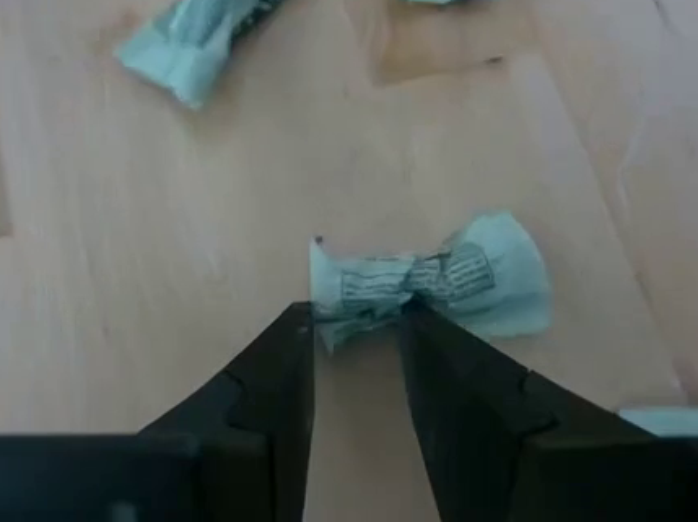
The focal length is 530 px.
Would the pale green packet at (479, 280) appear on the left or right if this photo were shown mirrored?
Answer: left
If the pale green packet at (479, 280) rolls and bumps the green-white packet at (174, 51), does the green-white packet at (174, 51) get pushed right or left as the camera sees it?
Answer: left
